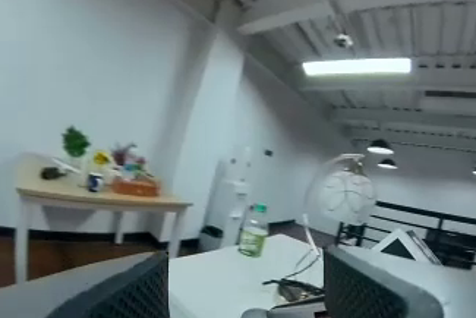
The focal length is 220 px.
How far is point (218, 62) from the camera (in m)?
2.492
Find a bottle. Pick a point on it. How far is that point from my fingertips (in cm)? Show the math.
Where the fingertips would meet: pixel (262, 240), depth ≈ 11.0 cm
Bottle: pixel (254, 233), depth ≈ 49.4 cm
Forward = object depth − fingertip depth = 49.4 − 11.0 = 38.4 cm
Right of the fingertips ≈ 0.9 cm
Down from the fingertips ≈ 16.9 cm
Straight-line distance = √(forward² + right² + down²) = √(38.4² + 0.9² + 16.9²) = 42.0 cm
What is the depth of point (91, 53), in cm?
164.3
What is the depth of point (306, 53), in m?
3.477
